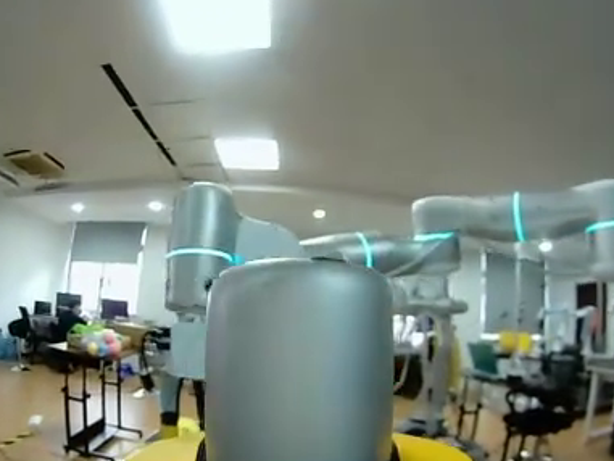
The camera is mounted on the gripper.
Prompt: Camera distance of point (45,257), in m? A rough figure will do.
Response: 4.3 m.

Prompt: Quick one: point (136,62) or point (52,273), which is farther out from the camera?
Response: Point (52,273).

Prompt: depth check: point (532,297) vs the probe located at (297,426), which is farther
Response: Point (532,297).

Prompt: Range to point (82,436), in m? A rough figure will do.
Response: 1.6 m.

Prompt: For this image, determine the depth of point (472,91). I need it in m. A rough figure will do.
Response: 2.1 m.

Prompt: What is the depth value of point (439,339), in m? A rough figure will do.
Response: 2.0 m.

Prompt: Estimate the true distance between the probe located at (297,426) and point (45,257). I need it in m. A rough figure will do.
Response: 6.0 m.

